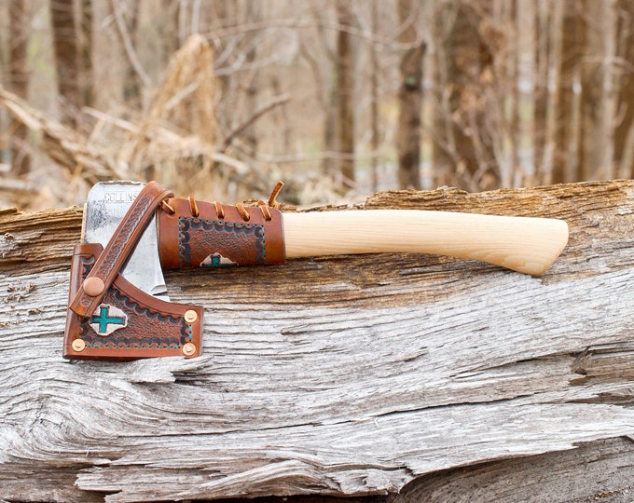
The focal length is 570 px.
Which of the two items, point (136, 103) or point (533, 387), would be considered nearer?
point (533, 387)

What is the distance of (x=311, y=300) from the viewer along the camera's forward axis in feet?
6.94

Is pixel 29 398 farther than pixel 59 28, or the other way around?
pixel 59 28

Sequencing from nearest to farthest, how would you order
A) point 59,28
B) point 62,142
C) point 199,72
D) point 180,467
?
point 180,467, point 62,142, point 199,72, point 59,28

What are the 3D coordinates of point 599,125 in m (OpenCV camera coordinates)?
(4.68, -2.09, 9.44)

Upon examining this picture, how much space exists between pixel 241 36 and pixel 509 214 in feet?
27.7

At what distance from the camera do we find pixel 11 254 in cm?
212

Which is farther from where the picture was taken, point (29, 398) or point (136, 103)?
point (136, 103)

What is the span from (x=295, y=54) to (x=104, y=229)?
13575mm

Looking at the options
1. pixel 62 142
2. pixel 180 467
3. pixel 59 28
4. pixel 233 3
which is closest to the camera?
pixel 180 467

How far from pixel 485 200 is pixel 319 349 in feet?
3.16

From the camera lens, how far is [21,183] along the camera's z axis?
6.31 metres

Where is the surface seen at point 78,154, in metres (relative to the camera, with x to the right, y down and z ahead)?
(-1.89, -0.77, 4.53)

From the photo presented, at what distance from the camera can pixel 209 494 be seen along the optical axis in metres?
1.71

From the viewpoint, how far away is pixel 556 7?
585 inches

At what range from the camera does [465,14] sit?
19.2 ft

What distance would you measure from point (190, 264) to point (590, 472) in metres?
1.55

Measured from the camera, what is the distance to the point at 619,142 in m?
8.57

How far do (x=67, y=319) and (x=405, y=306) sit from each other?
116 cm

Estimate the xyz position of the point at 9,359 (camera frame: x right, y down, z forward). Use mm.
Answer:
(-1040, 365, 1934)

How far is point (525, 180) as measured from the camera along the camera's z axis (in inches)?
274

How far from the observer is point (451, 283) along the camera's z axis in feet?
7.08

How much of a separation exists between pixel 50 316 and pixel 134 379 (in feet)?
1.46
